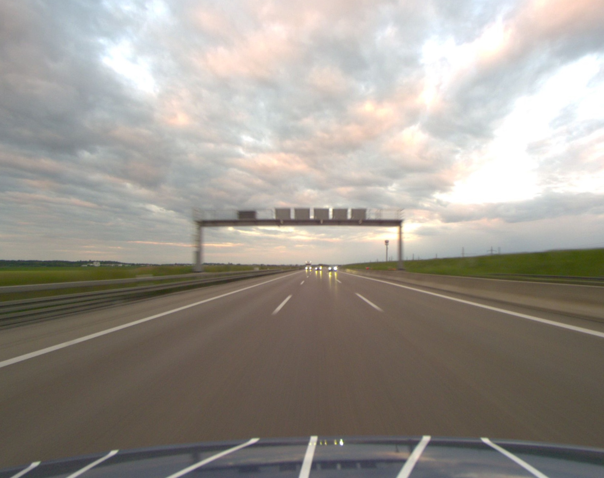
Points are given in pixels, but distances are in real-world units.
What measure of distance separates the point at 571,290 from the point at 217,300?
14184 millimetres

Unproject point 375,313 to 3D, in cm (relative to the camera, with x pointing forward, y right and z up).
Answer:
(1089, 249, -251)

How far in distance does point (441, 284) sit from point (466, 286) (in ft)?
10.5

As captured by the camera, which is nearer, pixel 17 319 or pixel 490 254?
pixel 17 319

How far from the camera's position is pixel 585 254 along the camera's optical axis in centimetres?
3856

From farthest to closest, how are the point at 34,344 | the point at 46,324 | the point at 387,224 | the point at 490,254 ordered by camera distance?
the point at 490,254, the point at 387,224, the point at 46,324, the point at 34,344

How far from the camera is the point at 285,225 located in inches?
1281

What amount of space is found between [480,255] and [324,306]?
6355 cm

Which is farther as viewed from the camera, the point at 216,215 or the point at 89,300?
the point at 216,215

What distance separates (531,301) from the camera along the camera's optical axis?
10362 millimetres

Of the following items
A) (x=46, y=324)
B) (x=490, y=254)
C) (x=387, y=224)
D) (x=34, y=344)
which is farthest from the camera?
(x=490, y=254)

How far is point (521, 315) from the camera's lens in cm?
981

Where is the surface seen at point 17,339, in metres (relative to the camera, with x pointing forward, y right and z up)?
(8.52, -7.19, -2.56)

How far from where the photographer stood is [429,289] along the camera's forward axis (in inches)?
774

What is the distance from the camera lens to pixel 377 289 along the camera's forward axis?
20.8 metres

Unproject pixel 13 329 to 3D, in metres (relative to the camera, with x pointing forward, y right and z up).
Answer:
(9.71, -8.25, -2.60)

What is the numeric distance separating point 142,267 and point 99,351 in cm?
2034

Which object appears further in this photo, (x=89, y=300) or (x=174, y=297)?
(x=174, y=297)

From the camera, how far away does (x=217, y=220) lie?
32.6 metres

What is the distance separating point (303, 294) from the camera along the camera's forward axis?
1885 cm

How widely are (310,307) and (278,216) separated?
68.7 feet

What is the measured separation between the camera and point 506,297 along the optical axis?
1185 cm

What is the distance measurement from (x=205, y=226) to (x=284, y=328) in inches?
1021
